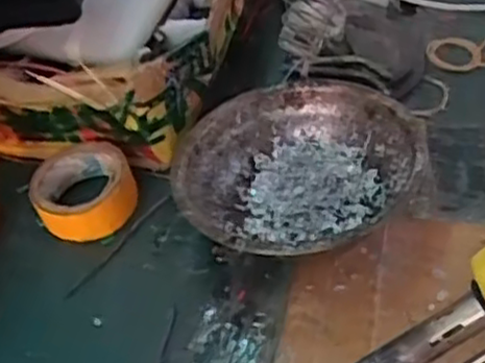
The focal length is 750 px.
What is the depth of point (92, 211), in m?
0.40
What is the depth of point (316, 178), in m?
0.37
